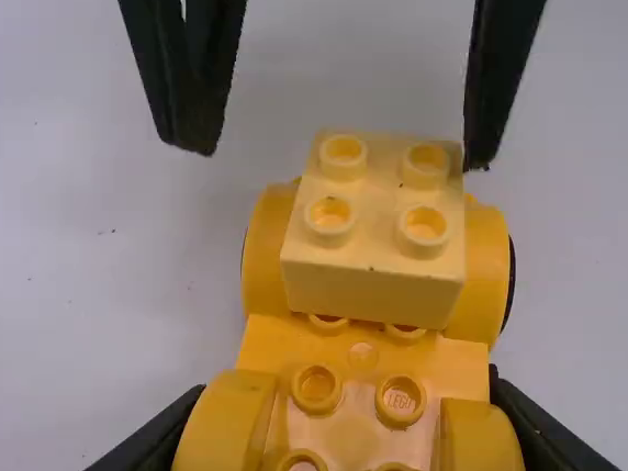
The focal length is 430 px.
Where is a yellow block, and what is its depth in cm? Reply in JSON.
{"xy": [372, 251], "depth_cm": 7.6}
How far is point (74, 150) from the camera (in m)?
0.15
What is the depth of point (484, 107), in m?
0.07
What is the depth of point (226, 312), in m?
0.12
